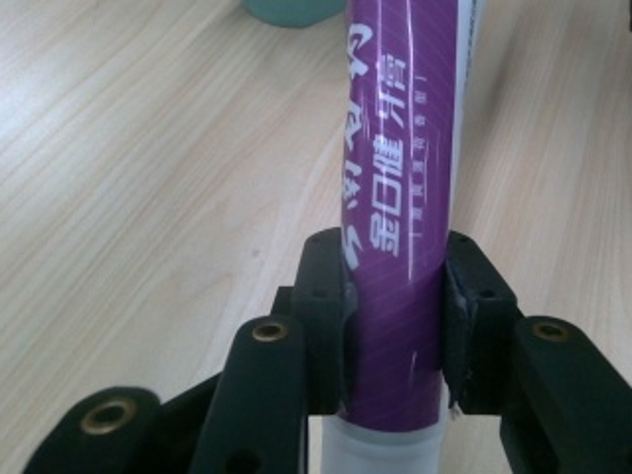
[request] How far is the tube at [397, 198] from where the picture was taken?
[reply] About 8.3 centimetres.
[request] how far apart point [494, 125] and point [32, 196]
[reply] Estimated: 23.7 centimetres.
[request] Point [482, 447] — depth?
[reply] Approximately 16.0 centimetres.
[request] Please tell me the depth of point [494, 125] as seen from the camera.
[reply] Depth: 22.9 centimetres.
